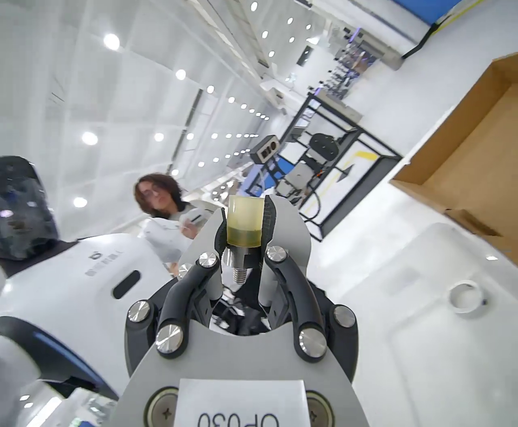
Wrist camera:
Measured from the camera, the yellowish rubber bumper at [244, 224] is 11.5 centimetres away.
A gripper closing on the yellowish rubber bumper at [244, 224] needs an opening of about 2.1 centimetres.
